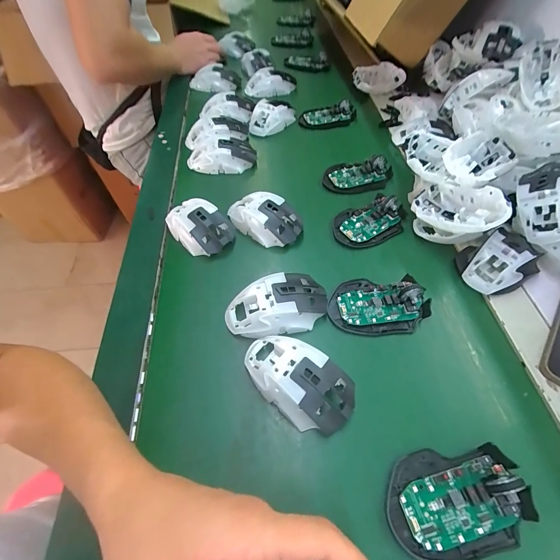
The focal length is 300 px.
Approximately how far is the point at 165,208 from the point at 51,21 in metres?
0.512

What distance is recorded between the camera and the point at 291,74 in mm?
710

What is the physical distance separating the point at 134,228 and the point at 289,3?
42.31 inches

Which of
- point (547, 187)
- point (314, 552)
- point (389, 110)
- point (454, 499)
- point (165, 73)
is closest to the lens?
point (314, 552)

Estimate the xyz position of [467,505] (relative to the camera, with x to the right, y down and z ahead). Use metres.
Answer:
(0.152, 0.182, 0.245)

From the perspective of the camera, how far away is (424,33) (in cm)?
65.6

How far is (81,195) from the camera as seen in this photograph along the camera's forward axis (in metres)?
1.371

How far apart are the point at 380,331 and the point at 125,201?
56.55 inches

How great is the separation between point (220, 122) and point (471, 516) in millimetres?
625

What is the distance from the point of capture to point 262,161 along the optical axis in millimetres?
538

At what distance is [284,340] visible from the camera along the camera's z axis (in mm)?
307

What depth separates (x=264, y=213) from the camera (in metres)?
0.411

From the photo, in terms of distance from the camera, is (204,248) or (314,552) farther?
(204,248)

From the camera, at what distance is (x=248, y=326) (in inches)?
12.98

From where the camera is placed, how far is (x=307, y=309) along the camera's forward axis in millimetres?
333

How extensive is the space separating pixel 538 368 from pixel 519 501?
0.139 metres

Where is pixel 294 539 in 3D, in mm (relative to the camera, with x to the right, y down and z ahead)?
(8, 131, 153)

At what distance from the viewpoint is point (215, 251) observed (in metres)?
0.404

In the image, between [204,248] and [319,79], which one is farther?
[319,79]

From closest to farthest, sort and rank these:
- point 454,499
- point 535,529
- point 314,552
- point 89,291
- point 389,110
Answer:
point 314,552 < point 454,499 < point 535,529 < point 389,110 < point 89,291

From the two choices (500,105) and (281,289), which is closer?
(281,289)

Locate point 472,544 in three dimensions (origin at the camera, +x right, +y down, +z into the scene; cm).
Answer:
(14.8, 20.3, 23.2)

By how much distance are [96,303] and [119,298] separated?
1190 mm
